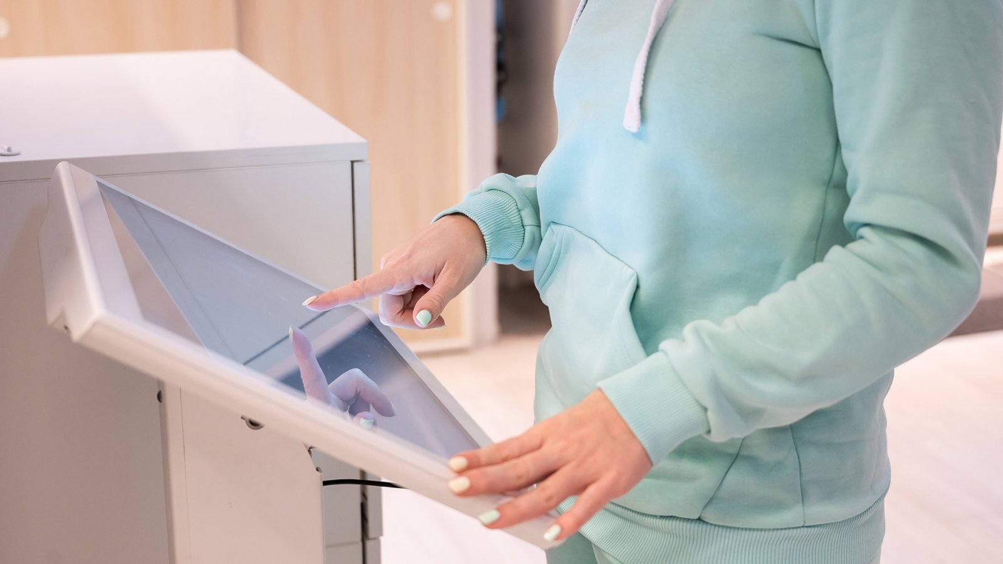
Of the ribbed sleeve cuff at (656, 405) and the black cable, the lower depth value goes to the ribbed sleeve cuff.
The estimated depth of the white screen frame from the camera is four feet.
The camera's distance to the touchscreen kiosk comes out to four feet.
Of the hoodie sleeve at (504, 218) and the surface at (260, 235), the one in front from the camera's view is the hoodie sleeve at (504, 218).
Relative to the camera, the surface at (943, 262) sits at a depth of four feet.
